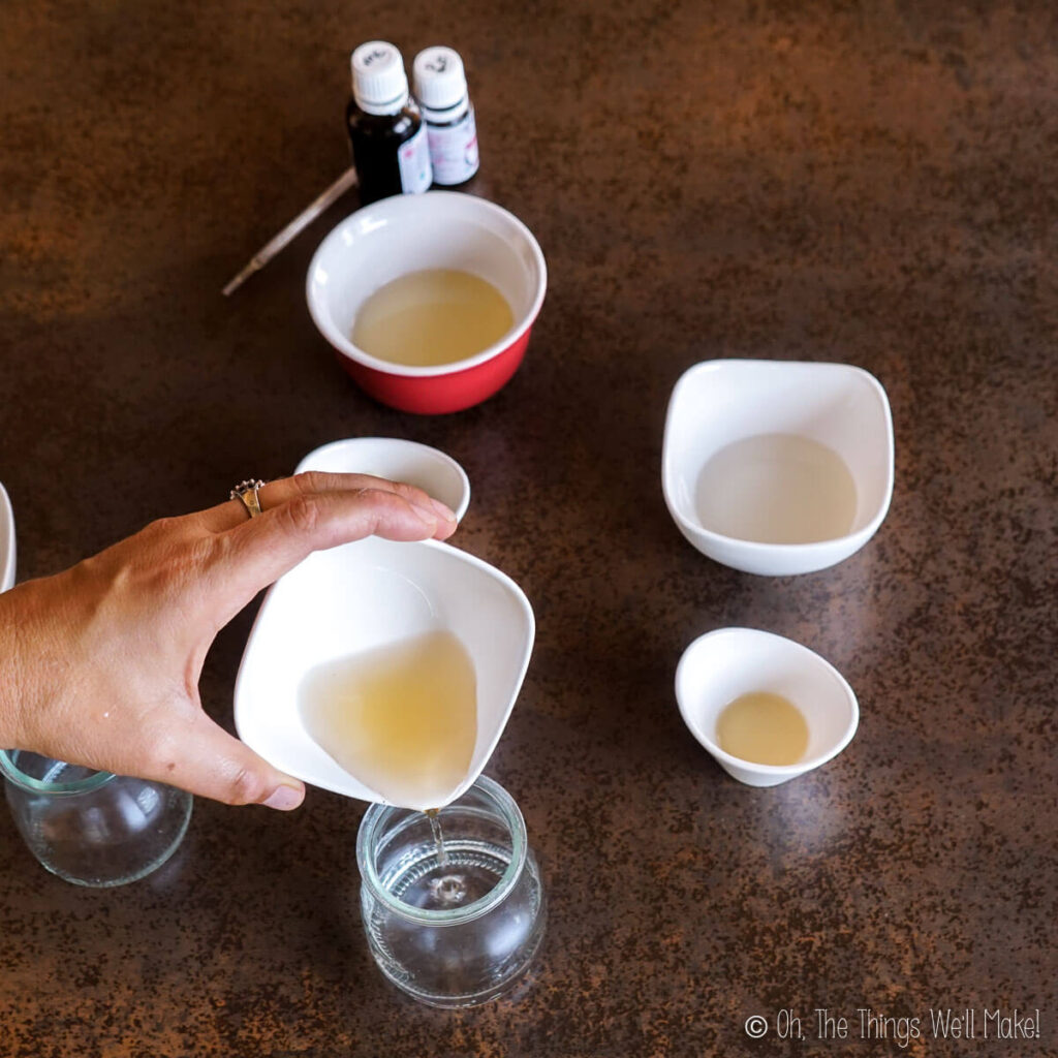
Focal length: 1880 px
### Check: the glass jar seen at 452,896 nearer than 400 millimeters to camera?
no

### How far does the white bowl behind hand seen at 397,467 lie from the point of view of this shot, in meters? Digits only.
0.734

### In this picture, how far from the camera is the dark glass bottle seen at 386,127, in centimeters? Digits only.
78.2

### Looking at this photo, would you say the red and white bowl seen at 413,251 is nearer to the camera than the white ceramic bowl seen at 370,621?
no

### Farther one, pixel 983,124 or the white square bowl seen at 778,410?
pixel 983,124

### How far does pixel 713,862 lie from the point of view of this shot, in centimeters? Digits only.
68.0

